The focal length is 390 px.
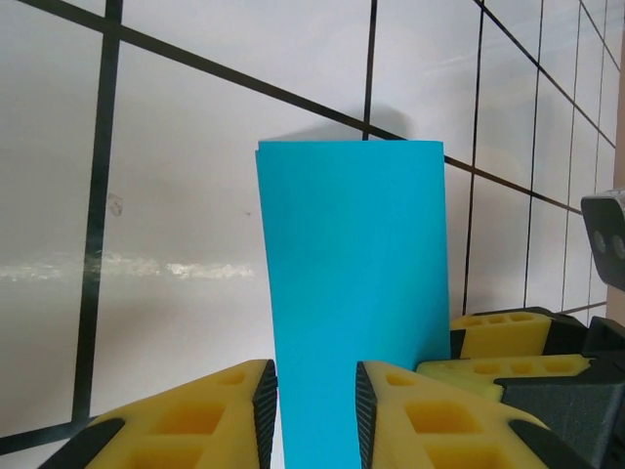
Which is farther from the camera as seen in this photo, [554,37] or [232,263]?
[554,37]

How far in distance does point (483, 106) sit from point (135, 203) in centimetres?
21.7

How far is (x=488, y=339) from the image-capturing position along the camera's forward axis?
0.190 meters

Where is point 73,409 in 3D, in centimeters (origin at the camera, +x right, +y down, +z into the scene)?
(-5.8, 4.2, 9.4)

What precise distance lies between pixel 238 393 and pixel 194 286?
0.048m

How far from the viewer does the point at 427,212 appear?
0.166m

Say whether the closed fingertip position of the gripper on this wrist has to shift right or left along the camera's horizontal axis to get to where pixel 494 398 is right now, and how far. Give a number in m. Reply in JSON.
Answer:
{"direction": "right", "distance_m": 0.063}

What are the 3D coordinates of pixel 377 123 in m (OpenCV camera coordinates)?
(0.029, -0.049, 0.168)

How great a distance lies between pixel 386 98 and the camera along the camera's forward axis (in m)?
0.172

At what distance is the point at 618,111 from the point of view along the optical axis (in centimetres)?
50.9

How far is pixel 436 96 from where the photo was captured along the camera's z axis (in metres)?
0.200

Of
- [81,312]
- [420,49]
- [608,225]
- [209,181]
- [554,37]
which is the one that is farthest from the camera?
[554,37]

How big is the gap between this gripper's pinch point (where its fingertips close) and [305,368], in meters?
0.052

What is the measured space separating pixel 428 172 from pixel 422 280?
0.153ft

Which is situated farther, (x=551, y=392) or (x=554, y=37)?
(x=554, y=37)

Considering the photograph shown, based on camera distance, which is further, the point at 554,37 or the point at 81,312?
the point at 554,37

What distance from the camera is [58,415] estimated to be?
3.61 inches

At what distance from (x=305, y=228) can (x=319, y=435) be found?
80mm

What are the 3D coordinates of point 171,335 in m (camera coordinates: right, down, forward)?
(-0.040, 0.028, 0.110)

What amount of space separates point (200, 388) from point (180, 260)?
4.5 cm

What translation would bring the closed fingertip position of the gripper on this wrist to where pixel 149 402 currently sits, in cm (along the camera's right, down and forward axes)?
(-3.1, -0.4, -2.3)

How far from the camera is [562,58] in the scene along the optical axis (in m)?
0.342

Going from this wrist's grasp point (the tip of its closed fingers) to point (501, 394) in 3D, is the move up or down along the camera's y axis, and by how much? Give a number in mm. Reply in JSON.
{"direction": "down", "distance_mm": 21}

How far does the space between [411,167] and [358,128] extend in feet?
0.090

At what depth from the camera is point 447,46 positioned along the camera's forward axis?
0.206 metres

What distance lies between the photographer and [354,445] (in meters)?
0.157

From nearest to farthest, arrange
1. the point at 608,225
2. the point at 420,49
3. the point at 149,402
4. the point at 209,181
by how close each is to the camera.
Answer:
the point at 149,402 < the point at 209,181 < the point at 608,225 < the point at 420,49
